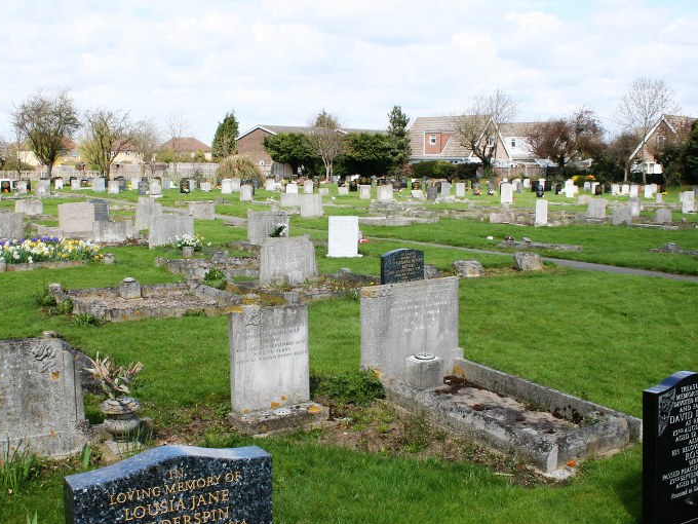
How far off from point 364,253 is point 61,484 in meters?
16.5

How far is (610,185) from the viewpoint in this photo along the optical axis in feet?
215

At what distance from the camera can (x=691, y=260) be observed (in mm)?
21531

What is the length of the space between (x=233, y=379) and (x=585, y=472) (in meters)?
3.91

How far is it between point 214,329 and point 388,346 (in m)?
4.05

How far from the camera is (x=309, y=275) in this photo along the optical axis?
17.6 metres

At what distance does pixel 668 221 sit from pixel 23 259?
81.6ft

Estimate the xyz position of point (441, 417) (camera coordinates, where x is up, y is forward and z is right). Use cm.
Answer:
(-174, 880, 104)

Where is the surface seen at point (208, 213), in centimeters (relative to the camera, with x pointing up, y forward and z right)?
(211, 3381, -607)

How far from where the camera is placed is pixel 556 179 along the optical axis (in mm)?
70694

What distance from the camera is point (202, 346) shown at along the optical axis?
39.7 ft

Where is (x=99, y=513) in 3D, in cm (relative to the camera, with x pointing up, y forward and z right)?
(-124, 382, -124)

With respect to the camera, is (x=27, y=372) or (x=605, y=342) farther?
(x=605, y=342)

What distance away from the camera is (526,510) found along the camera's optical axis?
661cm

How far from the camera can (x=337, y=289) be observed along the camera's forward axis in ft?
54.9

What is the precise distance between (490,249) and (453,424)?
16.7m

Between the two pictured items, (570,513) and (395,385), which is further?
(395,385)

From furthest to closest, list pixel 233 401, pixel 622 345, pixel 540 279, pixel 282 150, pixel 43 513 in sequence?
pixel 282 150, pixel 540 279, pixel 622 345, pixel 233 401, pixel 43 513

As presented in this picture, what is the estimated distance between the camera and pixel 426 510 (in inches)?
258

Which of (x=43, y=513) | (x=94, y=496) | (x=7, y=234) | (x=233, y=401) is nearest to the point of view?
(x=94, y=496)

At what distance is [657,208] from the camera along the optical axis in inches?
1486

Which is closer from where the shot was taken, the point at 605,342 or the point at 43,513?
the point at 43,513

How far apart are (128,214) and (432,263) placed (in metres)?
21.5
